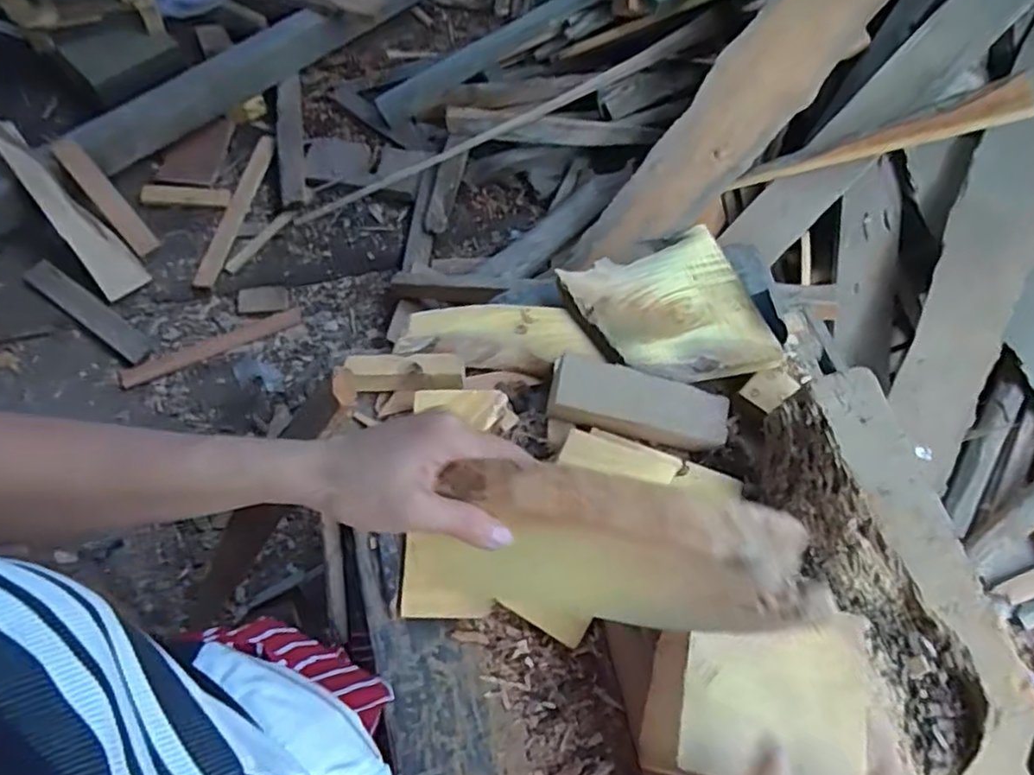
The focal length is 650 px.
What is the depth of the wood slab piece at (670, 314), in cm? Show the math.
Endpoints: (586, 327), (740, 275)
True size ≈ 20.9 cm
Apparent size = √((740 - 586)² + (327 - 275)²) = 163 px
Depth = focal length · true size / apparent size = 650 · 20.9 / 163 = 83.3 cm
